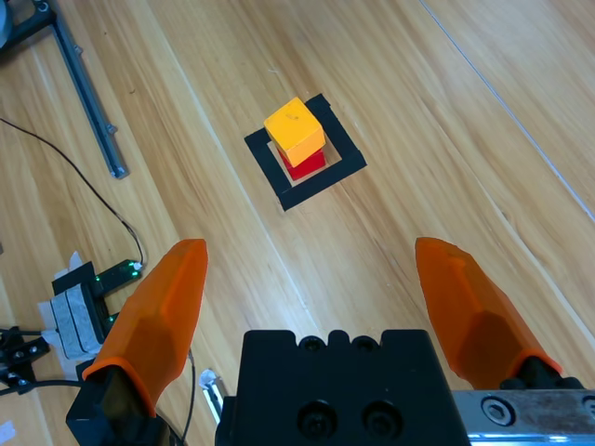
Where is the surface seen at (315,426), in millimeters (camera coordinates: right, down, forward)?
(3, 37, 69)

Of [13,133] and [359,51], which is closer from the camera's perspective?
[359,51]

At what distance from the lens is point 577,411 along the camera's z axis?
0.07 m

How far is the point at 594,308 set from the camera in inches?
13.02

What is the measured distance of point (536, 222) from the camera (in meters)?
0.35

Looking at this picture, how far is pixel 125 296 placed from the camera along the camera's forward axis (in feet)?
1.33

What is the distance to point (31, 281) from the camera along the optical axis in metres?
0.43

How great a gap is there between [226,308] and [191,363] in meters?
0.07

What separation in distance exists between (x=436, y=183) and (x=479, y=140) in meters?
0.06

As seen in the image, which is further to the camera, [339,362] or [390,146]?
[390,146]

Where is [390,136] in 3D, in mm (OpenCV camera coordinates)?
(101, -102, 392)

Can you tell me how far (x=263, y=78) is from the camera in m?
0.43

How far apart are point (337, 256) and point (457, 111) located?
0.20 m

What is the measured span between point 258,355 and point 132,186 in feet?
1.34

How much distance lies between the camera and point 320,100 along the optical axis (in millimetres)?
414

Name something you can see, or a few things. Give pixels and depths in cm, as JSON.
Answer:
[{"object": "lit green light", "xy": [97, 279], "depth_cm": 40.5}]

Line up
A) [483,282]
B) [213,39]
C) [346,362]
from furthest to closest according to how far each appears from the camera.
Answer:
[213,39]
[483,282]
[346,362]

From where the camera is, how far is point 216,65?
445 mm
